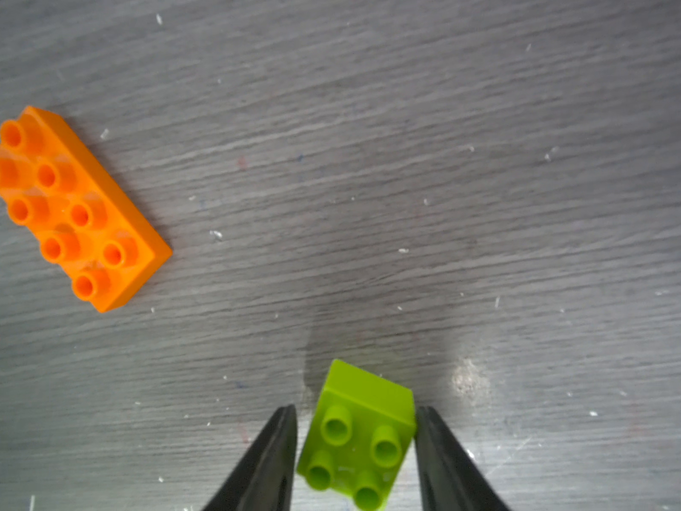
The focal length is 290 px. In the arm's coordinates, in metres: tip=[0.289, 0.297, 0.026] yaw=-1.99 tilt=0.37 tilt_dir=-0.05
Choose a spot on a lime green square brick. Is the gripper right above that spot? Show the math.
Lime green square brick: pixel (361, 442)
Going straight down, the gripper lands at: (366, 420)
Error right in the picture ≈ 0.000 m
Error up in the picture ≈ 0.000 m
Picture right, in the arm's axes = (cos(yaw), sin(yaw)) = (cos(-1.99), sin(-1.99)) = (-0.407, -0.913)
Picture up, in the arm's axes = (-sin(yaw), cos(yaw)) = (0.913, -0.407)
Move = error right × picture right + error up × picture up = 0.000 × (-0.407, -0.913) + 0.000 × (0.913, -0.407) = (0.000, 0.000) m
New position = tip + move = (0.289, 0.297) + (0.000, 0.000) = (0.289, 0.297) m
Distance to move = √(0.000² + 0.000²) = 0.000 m
Lined up (within 0.02 m)? 0.000 < 0.02, so yes
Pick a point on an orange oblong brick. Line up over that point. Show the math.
Orange oblong brick: pixel (72, 208)
Going straight down, the gripper lands at: (366, 420)
Error right in the picture ≈ -0.097 m
Error up in the picture ≈ 0.065 m
Picture right, in the arm's axes = (cos(yaw), sin(yaw)) = (cos(-1.99), sin(-1.99)) = (-0.407, -0.913)
Picture up, in the arm's axes = (-sin(yaw), cos(yaw)) = (0.913, -0.407)
Move = error right × picture right + error up × picture up = -0.097 × (-0.407, -0.913) + 0.065 × (0.913, -0.407) = (0.099, 0.062) m
New position = tip + move = (0.289, 0.297) + (0.099, 0.062) = (0.388, 0.359) m
Distance to move = √(0.099² + 0.062²) = 0.117 m
Lined up before moving (within 0.02 m)? 0.117 ≥ 0.02, so no
